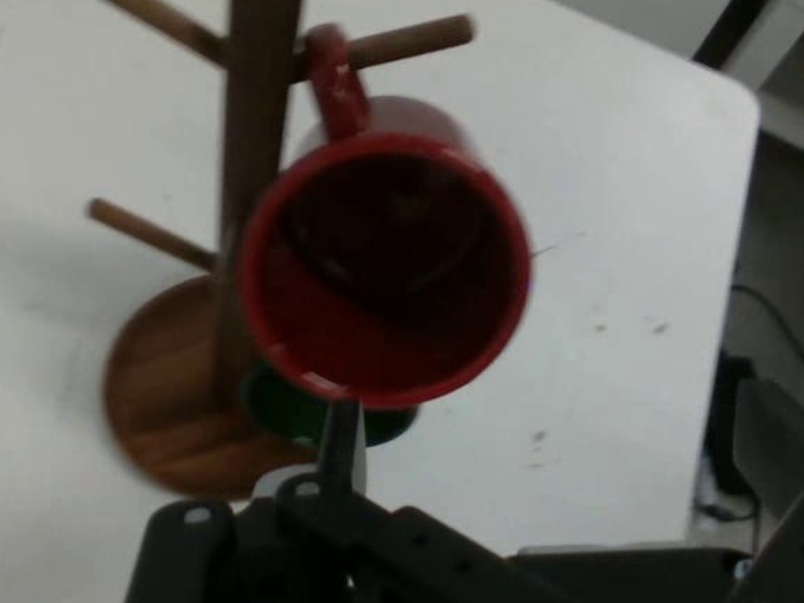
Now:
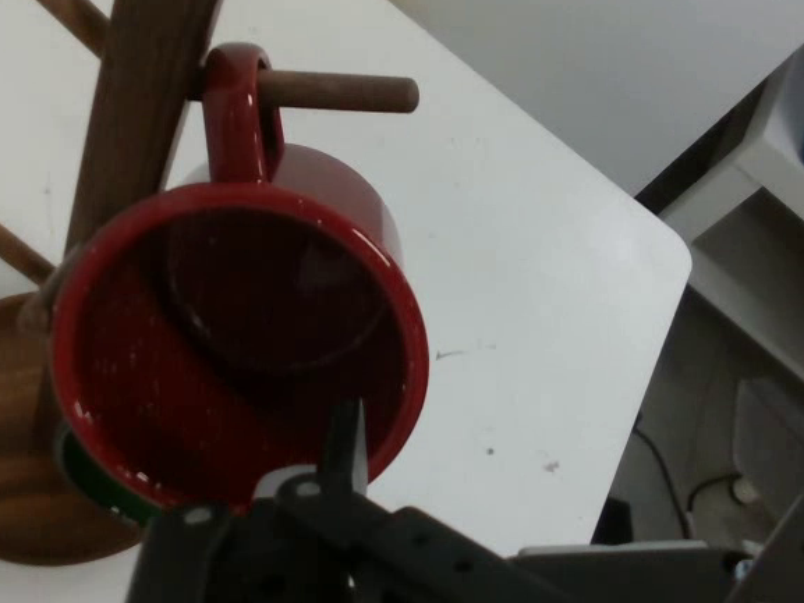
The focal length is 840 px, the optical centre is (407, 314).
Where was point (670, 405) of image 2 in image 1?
[772, 256]
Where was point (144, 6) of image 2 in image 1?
[248, 19]
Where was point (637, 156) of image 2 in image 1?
[684, 16]
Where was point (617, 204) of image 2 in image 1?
[673, 70]
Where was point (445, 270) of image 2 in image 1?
[522, 176]
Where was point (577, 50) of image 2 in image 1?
out of view
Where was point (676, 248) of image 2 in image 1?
[742, 98]
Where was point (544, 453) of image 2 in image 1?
[650, 318]
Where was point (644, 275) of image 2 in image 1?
[714, 132]
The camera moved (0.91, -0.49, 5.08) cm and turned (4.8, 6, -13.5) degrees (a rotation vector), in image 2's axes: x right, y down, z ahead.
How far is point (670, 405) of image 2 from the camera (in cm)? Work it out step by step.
Match in image 1: (772, 256)
Lens distortion: small
Without the rotation = (772, 256) rotated by (-4.8, -6, 13.5) degrees = (668, 400)
Shift in y = 400 - 405 = -5 px, too small to triangulate
Depth by eye ≈ 144.2 cm
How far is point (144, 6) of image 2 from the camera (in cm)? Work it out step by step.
Match in image 1: (248, 19)
Lens distortion: small
Without the rotation = (248, 19) rotated by (-4.8, -6, 13.5) degrees = (227, 51)
Shift in x = 227 - 144 = 83 px
Pixels from centre = 227 - 407 = -180 px
Depth = (focal length * move right - pixels from centre * move ahead) / shift = (840 * 0.91 - (-180) * 5.08) / 83 = (764.4 - (-914.4)) / 83 = 1678.8 / 83 = 20.2 cm
